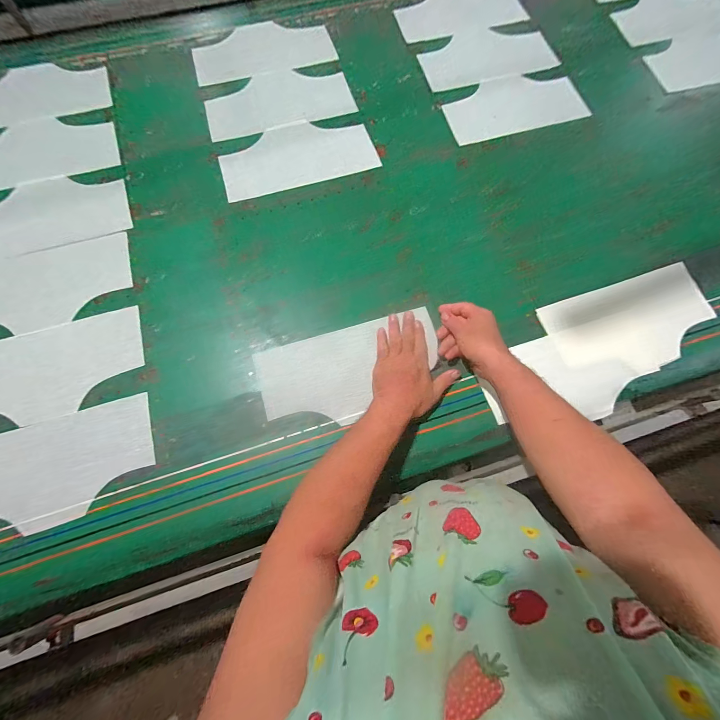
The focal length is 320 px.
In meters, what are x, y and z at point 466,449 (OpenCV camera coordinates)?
(0.184, 0.155, 0.559)

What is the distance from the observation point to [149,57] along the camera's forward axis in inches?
31.25

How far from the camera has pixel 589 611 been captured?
230 mm

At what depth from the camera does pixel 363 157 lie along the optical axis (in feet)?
2.314

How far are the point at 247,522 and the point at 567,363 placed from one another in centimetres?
76.8

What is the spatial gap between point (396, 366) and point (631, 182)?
2.367 feet

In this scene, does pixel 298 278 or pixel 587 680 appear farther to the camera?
pixel 298 278

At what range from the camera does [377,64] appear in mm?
796

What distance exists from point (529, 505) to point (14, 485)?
32.48 inches

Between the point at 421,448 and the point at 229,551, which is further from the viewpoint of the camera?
the point at 229,551

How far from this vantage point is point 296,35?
80.1cm

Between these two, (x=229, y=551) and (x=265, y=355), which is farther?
(x=229, y=551)

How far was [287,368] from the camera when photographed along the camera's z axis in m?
0.554

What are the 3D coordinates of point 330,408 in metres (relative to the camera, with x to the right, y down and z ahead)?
(-0.051, 0.083, 0.556)

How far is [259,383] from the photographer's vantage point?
0.563m

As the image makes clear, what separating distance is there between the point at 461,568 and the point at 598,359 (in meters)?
0.488

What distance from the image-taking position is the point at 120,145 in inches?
28.45

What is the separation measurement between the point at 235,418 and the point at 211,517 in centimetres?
31.2

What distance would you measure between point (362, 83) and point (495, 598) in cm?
99.9

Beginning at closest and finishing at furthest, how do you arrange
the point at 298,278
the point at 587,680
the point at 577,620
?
the point at 587,680, the point at 577,620, the point at 298,278

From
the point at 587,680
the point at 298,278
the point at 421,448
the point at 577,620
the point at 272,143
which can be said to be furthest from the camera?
the point at 272,143

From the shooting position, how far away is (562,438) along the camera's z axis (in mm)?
393

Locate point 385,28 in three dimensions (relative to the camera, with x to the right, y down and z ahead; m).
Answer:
(0.065, -0.856, 0.833)
